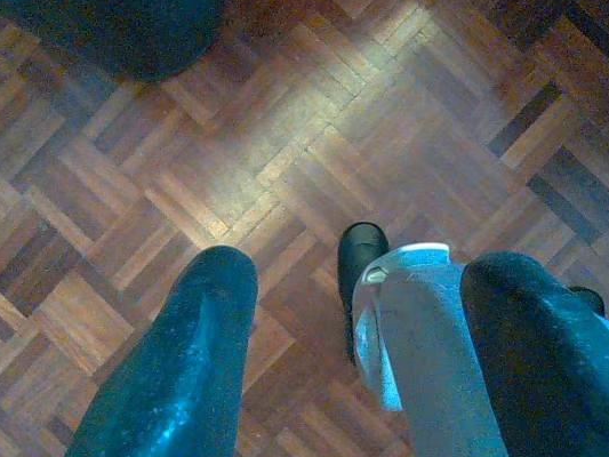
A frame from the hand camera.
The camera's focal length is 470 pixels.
<question>Distance between the parquet floor located at (x=336, y=99) and pixel (x=137, y=79) please
a: 14.0 cm b: 26.9 cm</question>
<answer>b</answer>
<question>how far away is pixel (x=53, y=337) from pixel (x=488, y=224)
a: 6.5 cm b: 29.8 cm c: 14.0 cm d: 63.4 cm</question>
<answer>d</answer>
<question>Please determine how far apart pixel (x=112, y=242) and pixel (x=525, y=165) are.
a: 58.9 cm b: 93.7 cm c: 37.0 cm d: 23.2 cm</question>
<answer>a</answer>
<question>If you stretched a string from pixel (x=277, y=365) straight to pixel (x=328, y=373), how long would it be?
a: 3.4 cm b: 7.3 cm</question>
<answer>b</answer>
